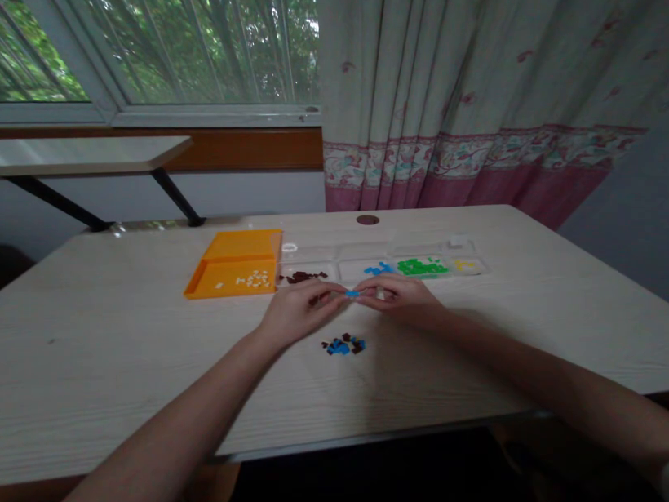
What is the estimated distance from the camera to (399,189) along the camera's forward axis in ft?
2.360

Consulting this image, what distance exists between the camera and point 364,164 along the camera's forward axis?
667 mm

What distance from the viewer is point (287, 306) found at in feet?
0.911

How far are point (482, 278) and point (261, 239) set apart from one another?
41.1 centimetres

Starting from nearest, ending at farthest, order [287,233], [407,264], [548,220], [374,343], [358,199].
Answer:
[374,343]
[407,264]
[287,233]
[358,199]
[548,220]

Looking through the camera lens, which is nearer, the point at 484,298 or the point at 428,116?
the point at 484,298

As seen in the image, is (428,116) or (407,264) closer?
(407,264)

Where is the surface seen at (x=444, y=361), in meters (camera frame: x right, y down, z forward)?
(0.124, 0.166, 0.284)

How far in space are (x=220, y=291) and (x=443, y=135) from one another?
73.8cm

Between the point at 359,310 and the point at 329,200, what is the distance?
1.768 ft

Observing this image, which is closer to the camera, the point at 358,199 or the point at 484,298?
the point at 484,298

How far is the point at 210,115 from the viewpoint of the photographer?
0.677m

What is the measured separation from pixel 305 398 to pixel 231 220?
49.3 centimetres

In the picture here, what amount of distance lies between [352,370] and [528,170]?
953 millimetres

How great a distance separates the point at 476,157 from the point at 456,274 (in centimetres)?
52.8

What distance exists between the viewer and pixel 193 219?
21.82 inches

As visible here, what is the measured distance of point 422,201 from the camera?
2.615ft

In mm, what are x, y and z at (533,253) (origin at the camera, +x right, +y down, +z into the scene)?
(375, 6, 458)

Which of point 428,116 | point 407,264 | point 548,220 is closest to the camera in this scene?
point 407,264

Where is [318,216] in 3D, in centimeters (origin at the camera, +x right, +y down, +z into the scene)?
(-3.8, -10.9, 59.4)

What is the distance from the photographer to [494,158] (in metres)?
0.750

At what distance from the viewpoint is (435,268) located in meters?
0.426

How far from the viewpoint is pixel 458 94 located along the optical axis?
57.4cm
